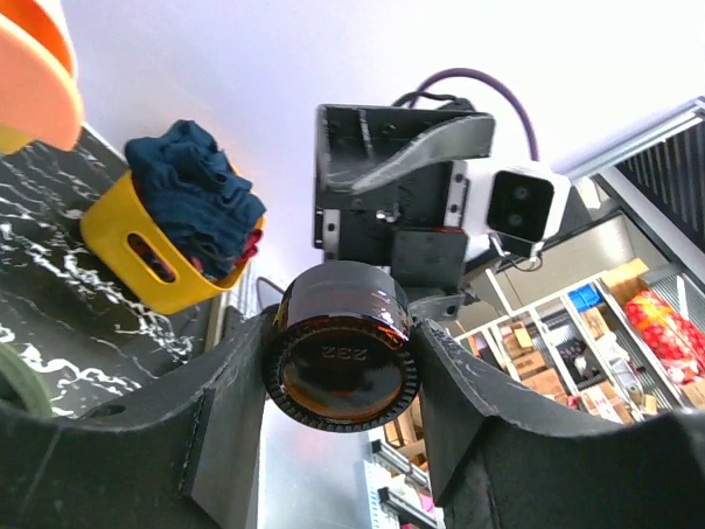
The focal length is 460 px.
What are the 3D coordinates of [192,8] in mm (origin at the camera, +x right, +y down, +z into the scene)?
(-243, -387, 681)

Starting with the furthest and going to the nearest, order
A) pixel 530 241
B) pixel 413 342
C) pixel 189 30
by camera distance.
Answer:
pixel 189 30 → pixel 530 241 → pixel 413 342

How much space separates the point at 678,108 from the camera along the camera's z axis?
92.7cm

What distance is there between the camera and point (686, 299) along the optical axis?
3.746 m

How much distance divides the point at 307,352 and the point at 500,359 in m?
4.244

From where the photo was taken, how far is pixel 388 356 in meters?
0.105

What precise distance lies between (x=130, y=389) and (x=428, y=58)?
691 mm

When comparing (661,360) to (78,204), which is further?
(661,360)

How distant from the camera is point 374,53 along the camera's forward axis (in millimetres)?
766

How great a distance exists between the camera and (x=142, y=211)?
21.50 inches

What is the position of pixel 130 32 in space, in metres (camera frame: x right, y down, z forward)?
(-0.341, -0.357, 0.689)

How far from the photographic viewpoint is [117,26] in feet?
2.236

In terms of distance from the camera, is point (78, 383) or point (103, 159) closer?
point (78, 383)

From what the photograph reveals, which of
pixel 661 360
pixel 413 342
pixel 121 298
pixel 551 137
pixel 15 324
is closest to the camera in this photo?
pixel 413 342

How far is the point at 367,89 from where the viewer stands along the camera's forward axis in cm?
80.8

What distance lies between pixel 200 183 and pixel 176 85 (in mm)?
276

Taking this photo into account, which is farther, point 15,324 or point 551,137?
point 551,137

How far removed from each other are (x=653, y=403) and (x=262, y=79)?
401.3 centimetres

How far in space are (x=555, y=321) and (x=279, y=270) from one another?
3.586 meters

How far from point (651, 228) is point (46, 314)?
459.3 centimetres

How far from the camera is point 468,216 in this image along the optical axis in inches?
11.99

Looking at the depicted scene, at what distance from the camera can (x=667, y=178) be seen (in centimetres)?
394.0

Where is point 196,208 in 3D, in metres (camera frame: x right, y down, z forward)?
(-0.198, -0.071, 0.576)
